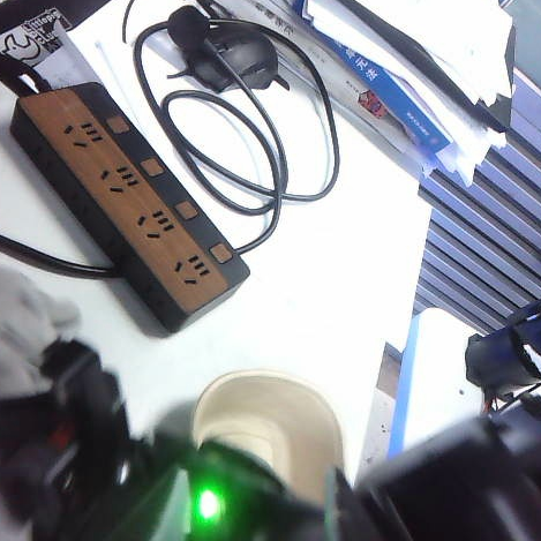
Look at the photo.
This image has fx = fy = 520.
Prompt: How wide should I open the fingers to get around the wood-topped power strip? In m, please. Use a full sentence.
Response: The wood-topped power strip is approximately 0.075 m in width.

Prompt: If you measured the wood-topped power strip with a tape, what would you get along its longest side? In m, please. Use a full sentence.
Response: At full length, the wood-topped power strip measures close to 0.196 m.

